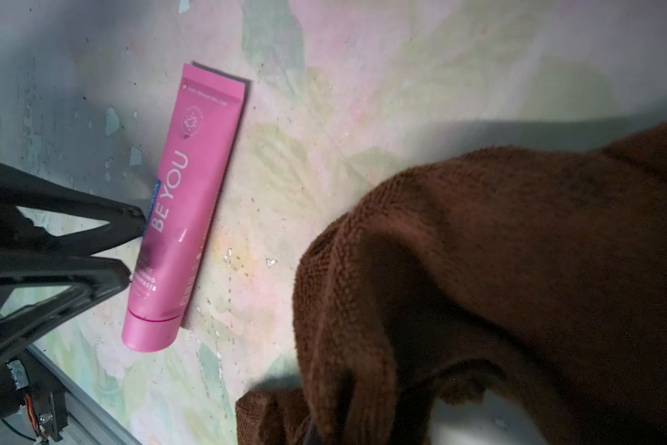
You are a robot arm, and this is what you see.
**Could you tell me how long the pink toothpaste tube is in the real world? Report lengths in cm. Say it as you would aloud.**
Fifteen centimetres.

**How broad is the pink toothpaste tube? Report lengths in cm. Say it as you would aloud.**
Three centimetres.

